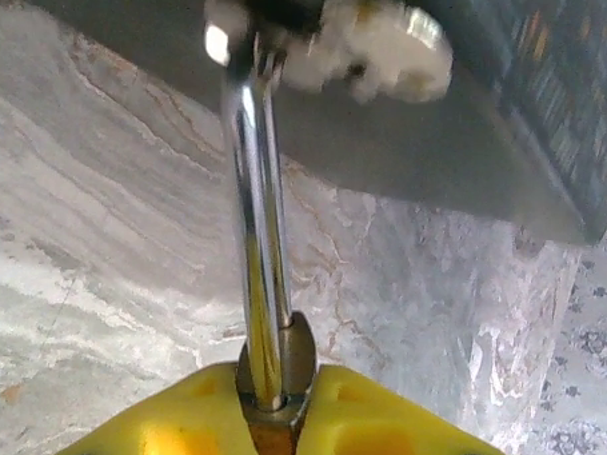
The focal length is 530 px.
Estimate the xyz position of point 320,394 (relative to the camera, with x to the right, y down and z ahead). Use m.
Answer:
(0.002, 0.025, 0.081)

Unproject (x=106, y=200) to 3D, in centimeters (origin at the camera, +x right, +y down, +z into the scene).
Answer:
(-4.8, -0.6, 12.4)

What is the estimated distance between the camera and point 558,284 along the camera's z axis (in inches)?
19.79

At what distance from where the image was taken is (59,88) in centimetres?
10.8

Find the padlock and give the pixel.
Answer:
(263,270)

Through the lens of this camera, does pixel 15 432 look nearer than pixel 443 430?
No

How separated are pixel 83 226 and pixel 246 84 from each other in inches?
2.67

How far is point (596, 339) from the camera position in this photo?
60.5cm

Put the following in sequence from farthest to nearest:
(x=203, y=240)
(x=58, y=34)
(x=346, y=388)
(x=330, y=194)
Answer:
(x=330, y=194)
(x=203, y=240)
(x=58, y=34)
(x=346, y=388)

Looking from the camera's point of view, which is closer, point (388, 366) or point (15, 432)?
point (15, 432)

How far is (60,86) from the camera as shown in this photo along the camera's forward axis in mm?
108

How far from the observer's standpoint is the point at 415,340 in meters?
0.282

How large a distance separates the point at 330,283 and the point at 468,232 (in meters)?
0.131

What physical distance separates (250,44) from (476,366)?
1.136 ft

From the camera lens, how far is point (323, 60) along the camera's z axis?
0.072 m

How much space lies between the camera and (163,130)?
132 mm

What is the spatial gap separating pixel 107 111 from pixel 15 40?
0.98 inches

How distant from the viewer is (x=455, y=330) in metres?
0.324
